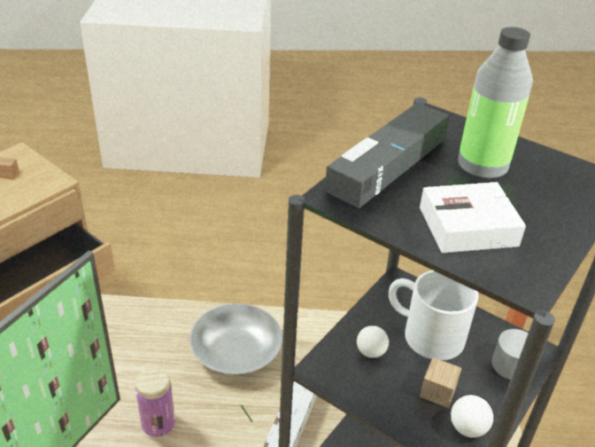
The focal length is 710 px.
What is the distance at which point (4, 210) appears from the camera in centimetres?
204.2

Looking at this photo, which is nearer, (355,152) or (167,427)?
(355,152)

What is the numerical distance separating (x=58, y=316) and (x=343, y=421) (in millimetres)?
570

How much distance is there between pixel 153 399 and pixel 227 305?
30.7cm

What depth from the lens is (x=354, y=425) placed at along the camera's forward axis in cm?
125.5

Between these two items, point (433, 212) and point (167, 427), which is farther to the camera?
point (167, 427)

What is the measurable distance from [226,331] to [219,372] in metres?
0.131

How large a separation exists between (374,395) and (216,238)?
2081 millimetres

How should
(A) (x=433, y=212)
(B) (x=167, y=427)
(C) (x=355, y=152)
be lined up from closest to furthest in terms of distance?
1. (A) (x=433, y=212)
2. (C) (x=355, y=152)
3. (B) (x=167, y=427)

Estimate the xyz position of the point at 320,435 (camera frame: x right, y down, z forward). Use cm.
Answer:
(3.9, 37.0, 124.4)

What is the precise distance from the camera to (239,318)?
1427 mm

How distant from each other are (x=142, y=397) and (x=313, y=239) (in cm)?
186.7

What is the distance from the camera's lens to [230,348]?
138.3cm

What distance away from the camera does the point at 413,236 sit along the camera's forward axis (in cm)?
73.6

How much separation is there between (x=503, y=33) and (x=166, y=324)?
3.041ft

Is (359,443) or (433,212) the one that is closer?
(433,212)

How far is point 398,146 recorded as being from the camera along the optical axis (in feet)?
2.631

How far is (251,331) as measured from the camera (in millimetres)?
1416

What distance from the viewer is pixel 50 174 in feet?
7.183

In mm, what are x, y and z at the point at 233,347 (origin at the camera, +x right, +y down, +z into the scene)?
(-125, 241, 1385)

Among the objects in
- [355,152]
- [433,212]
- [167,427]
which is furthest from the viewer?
[167,427]

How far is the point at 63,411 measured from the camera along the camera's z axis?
39.30 inches

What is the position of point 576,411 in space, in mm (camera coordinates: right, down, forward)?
(919, 616, 2373)
